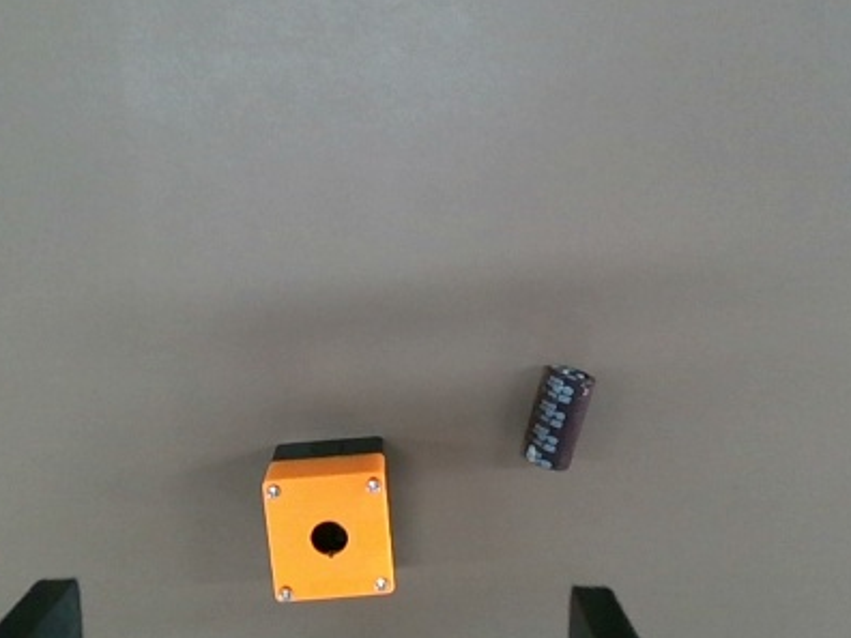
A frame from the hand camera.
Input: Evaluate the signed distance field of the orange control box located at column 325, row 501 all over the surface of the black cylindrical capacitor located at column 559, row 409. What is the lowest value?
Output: 9.1 centimeters
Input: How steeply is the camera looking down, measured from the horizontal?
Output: 77°
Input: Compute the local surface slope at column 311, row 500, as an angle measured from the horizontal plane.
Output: 2°
